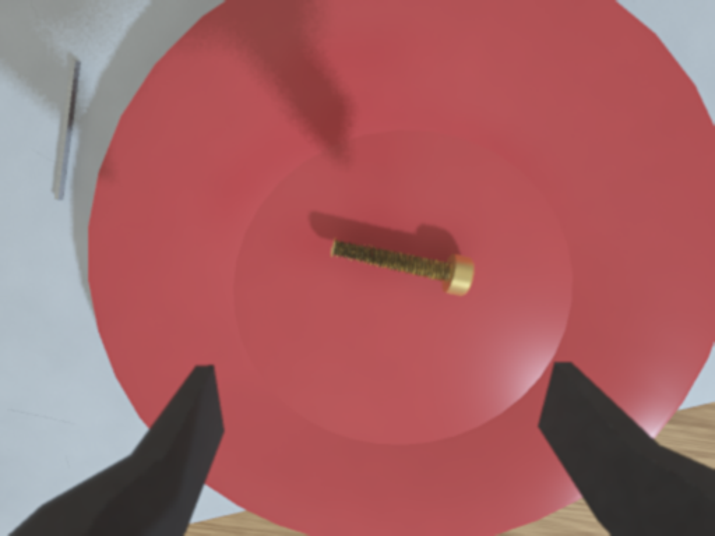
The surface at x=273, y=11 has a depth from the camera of 11.5cm.
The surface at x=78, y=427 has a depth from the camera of 18.1cm.
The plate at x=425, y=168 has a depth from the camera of 13.7cm.
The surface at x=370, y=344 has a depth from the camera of 16.0cm.
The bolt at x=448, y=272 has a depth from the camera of 13.8cm.
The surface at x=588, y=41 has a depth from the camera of 11.6cm.
